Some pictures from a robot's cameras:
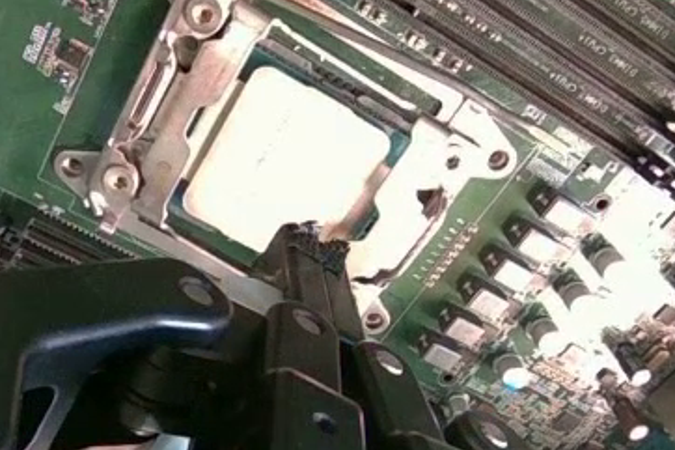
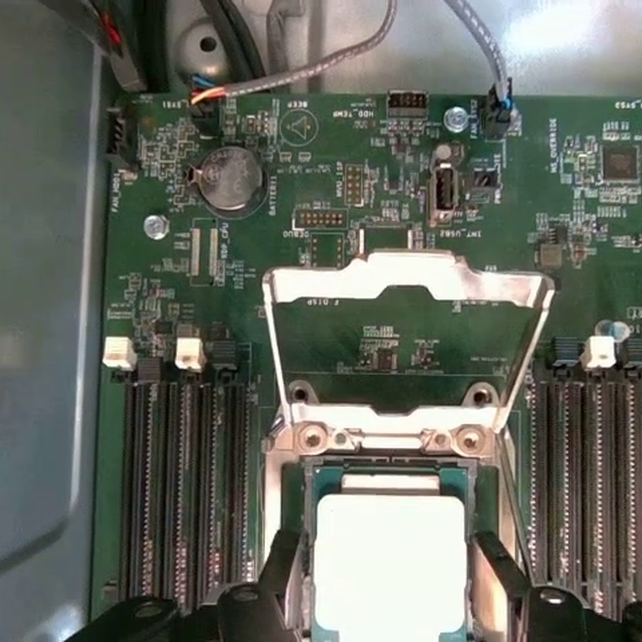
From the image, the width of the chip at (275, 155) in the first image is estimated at 38mm.
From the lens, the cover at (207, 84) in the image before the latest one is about 173mm away.
